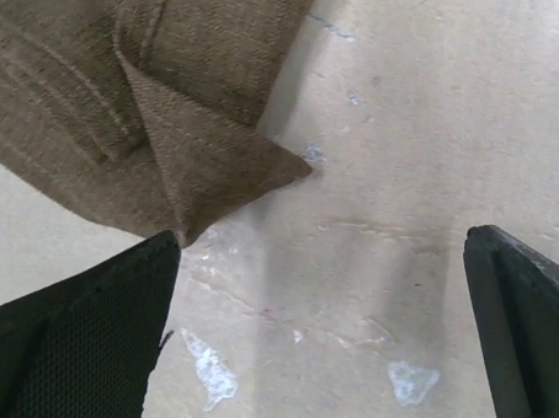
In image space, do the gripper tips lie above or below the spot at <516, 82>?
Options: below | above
below
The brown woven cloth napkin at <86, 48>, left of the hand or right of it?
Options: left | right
left
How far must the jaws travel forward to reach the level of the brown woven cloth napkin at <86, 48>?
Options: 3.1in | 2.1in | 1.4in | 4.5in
2.1in
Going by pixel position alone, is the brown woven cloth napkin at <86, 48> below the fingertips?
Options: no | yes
no
